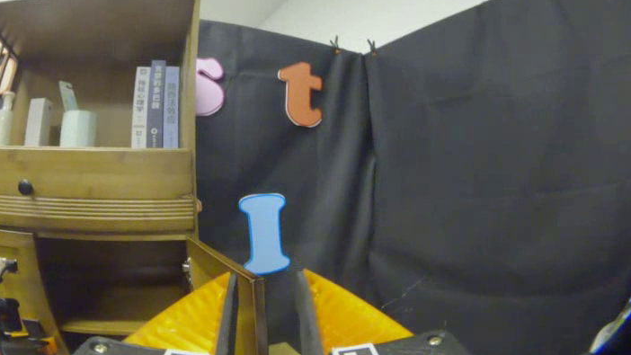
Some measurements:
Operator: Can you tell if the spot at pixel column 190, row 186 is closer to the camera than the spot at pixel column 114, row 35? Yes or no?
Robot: Yes.
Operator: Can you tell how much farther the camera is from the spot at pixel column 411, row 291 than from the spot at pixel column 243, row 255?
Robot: 38 millimeters.
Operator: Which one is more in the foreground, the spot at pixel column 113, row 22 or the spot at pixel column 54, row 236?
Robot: The spot at pixel column 54, row 236 is in front.
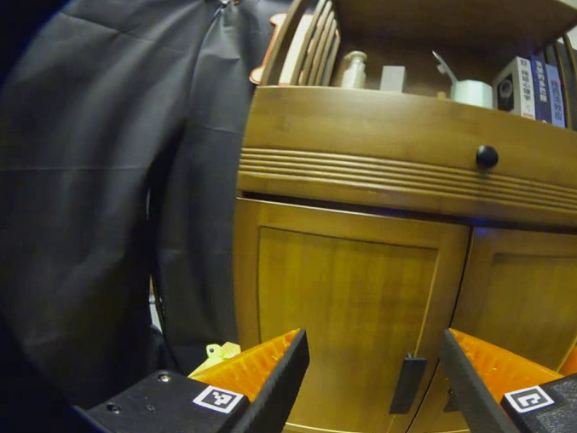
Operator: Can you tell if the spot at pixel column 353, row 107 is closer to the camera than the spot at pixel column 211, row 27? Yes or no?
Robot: Yes.
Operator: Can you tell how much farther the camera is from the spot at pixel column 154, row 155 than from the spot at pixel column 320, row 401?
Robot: 242 millimeters.
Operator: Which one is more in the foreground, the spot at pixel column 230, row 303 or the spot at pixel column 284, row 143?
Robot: The spot at pixel column 284, row 143 is in front.
